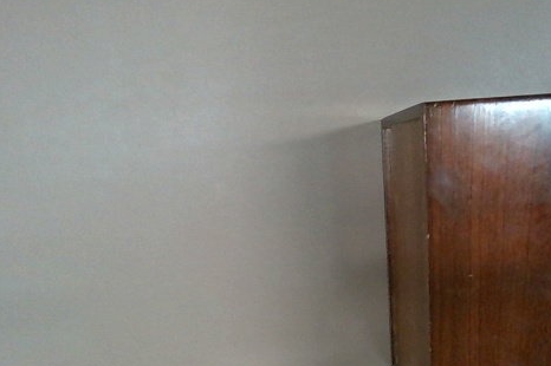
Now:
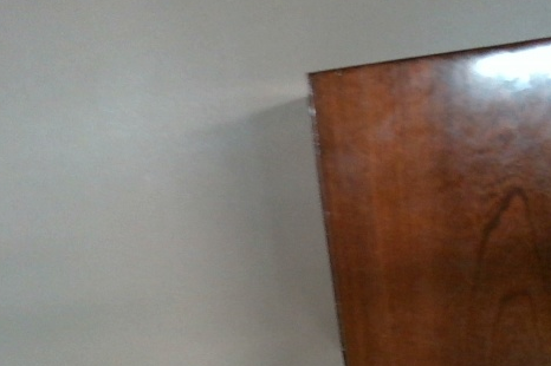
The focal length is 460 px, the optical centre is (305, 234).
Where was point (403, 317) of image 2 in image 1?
[489, 339]
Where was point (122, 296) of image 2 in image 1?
[180, 300]
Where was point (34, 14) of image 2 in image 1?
[125, 20]
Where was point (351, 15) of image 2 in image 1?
[430, 46]
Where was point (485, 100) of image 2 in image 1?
out of view
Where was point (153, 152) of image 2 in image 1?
[226, 162]
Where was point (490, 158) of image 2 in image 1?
out of view
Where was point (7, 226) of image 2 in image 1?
[73, 223]
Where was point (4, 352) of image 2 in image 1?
[55, 348]
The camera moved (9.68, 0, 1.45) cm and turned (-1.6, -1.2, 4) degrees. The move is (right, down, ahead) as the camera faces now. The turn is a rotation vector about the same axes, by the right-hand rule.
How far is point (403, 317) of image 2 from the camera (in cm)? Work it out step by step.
Same point in image 1: (489, 339)
Lens distortion: small
Corrected for the turn = (489, 339) rotated by (1.6, 1.2, -4) degrees = (506, 313)
Shift in x = 506 - 403 = 103 px
Pixels from centre = 506 - 305 = 201 px
Depth = (focal length * move right - pixels from centre * move ahead) / shift = (460 * 9.68 - 201 * 1.45) / 103 = (4452.8 - 291.45) / 103 = 4161.35 / 103 = 40.4 cm
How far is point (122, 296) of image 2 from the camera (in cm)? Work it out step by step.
Same point in image 1: (180, 300)
Lens distortion: small
Corrected for the turn = (180, 300) rotated by (1.6, 1.2, -4) degrees = (195, 295)
Shift in x = 195 - 122 = 73 px
Pixels from centre = 195 - 305 = -110 px
Depth = (focal length * move right - pixels from centre * move ahead) / shift = (460 * 9.68 - (-110) * 1.45) / 73 = (4452.8 - (-159.5)) / 73 = 4612.3 / 73 = 63.2 cm
